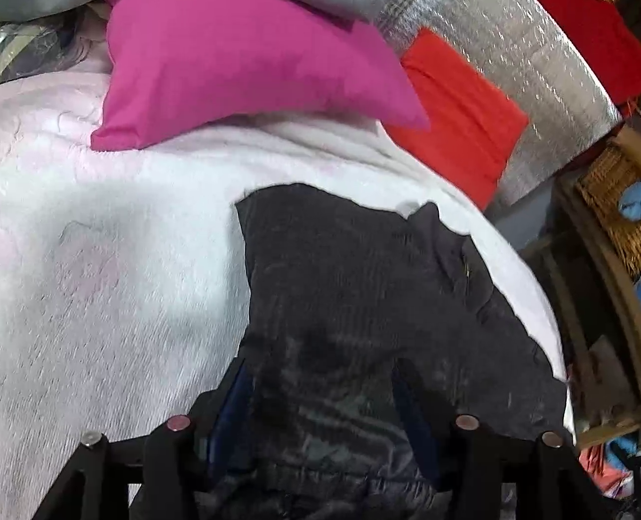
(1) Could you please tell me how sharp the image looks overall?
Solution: Fairly clear, slightly soft.
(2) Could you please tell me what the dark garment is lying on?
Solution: The dark garment is lying on a white, faintly pink-patterned blanket.
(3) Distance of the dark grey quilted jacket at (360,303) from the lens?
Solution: 7.7 inches
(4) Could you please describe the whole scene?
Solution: A dark garment lies spread out on a white, faintly pink-patterned blanket, with black gripper parts reaching in from the bottom edge. A magenta cushion-like item, a red-orange fabric item and a shiny silver sheet are at the top. On the right there is a wooden shelf holding a woven basket and some other items.
